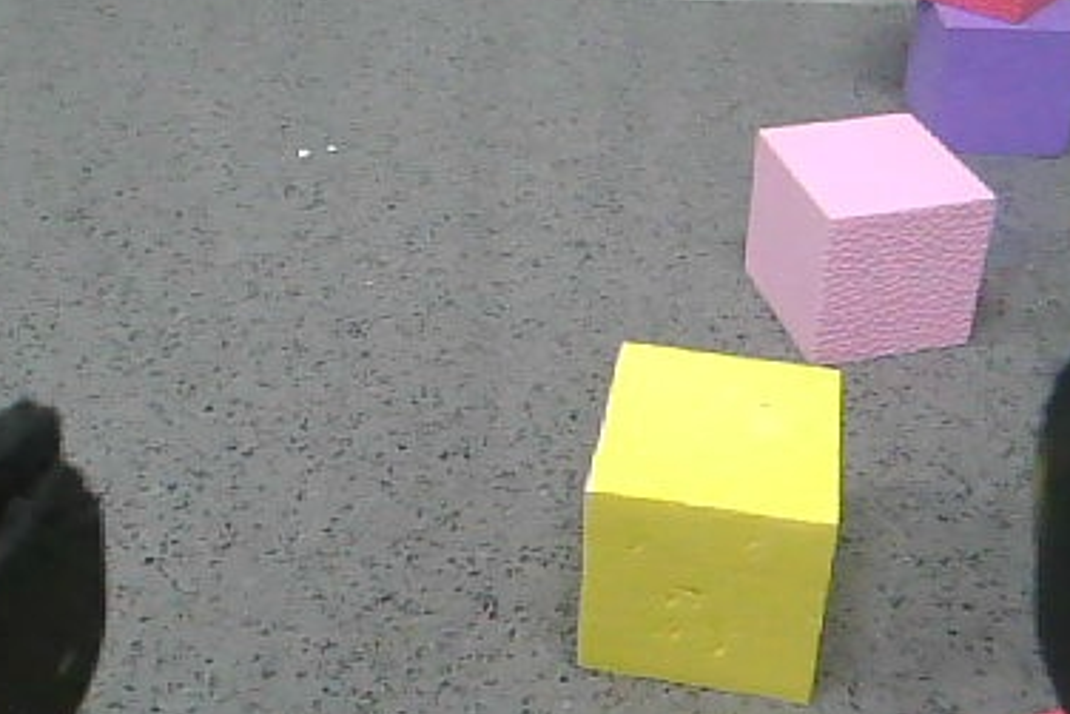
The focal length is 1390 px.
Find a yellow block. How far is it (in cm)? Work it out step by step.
Position in the image: (710, 527)
Endpoints: (686, 681), (735, 357)
Span in the image = sqrt((735 - 686)^2 + (681 - 357)^2) = 328 px
Actual span: about 8.3 cm
Distance = focal length * actual span / span in the image = 1390 * 8.3 / 328 = 35.2 cm
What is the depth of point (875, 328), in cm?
47.0
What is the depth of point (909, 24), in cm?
72.5
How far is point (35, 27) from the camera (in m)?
0.69
